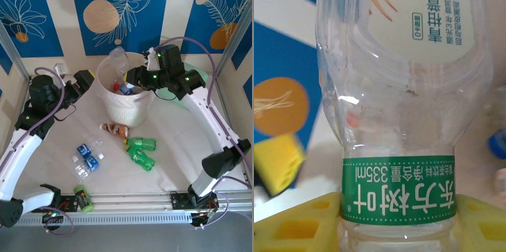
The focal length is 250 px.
Q: Does the camera see the green-banded bottle near (403, 93) from a shorter distance than the point at (315, 171)?
A: Yes
Q: Report the depth value at the point at (363, 176). Give it in inches. A rough figure will do. Leave out the unit.
A: 3
Q: How far is the green-banded bottle near (403, 93) to the point at (319, 113) (inches)? A rough figure will do. Leave out the unit.
A: 27
Q: Distance from the point at (354, 58) to the point at (270, 5) (inches)? A rough figure will do. Leave out the unit.
A: 25
Q: Depth to the point at (270, 5), please. Give it in inches. A rough figure will do. Leave out the unit.
A: 24
Q: does the point at (319, 113) sit closer to the lens than the point at (354, 58) does
A: No
Q: distance from camera to the point at (403, 118) (inches)? A rough figure will do. Leave out the unit.
A: 3
